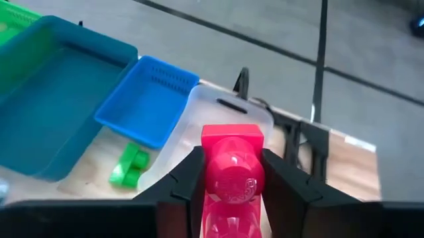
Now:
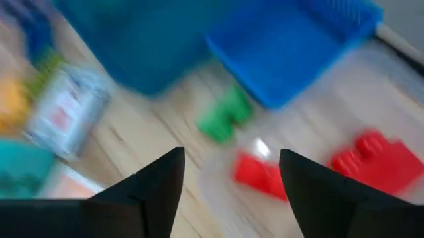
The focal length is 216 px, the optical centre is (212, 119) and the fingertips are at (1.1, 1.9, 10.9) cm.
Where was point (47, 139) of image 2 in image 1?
out of view
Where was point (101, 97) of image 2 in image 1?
out of view
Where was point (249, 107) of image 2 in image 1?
[146, 154]
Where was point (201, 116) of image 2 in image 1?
[110, 175]
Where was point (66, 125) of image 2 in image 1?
out of view
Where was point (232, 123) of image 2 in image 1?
[138, 169]
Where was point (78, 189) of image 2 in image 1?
out of view
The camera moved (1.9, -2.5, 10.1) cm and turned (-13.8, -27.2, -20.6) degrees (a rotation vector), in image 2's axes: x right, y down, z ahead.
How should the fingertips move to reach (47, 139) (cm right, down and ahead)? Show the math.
In image 1: out of view, so can't triangulate
Depth by eye ≈ 26.0 cm
Right of the camera ≈ -20.1 cm
Down from the camera ≈ 2.5 cm
Offset = (right, down, depth) − fingertips = (-20.1, 2.5, 26.0) − (1.1, 1.9, 10.9) = (-21.2, 0.6, 15.1) cm
Between the fingers? no
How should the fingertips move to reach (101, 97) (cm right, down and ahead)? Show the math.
In image 1: out of view, so can't triangulate
Depth by eye ≈ 28.0 cm
Right of the camera ≈ -14.6 cm
Down from the camera ≈ -2.9 cm
Offset = (right, down, depth) − fingertips = (-14.6, -2.9, 28.0) − (1.1, 1.9, 10.9) = (-15.7, -4.8, 17.1) cm
Between the fingers? no
